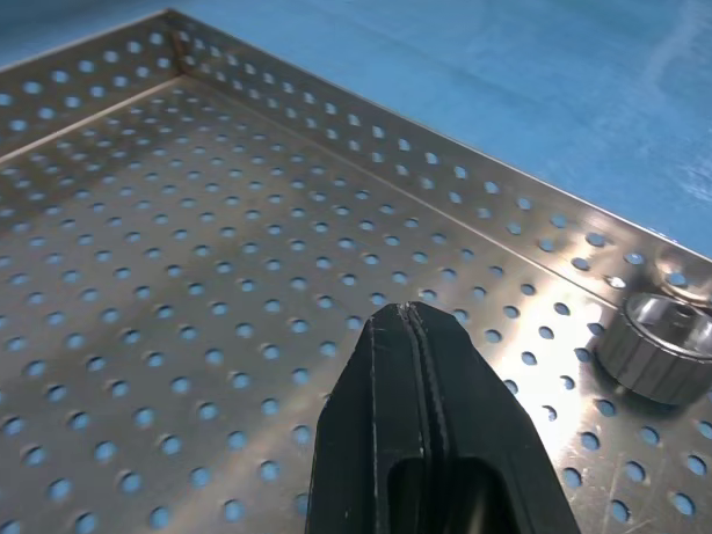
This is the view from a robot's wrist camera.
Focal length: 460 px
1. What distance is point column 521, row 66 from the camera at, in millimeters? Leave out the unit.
348
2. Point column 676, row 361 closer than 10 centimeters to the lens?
No
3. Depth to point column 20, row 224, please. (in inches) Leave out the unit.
8.8
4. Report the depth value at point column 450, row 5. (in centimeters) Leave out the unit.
42.6
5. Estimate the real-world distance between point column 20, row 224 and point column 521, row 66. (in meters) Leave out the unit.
0.344
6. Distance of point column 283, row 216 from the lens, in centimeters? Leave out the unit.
23.6
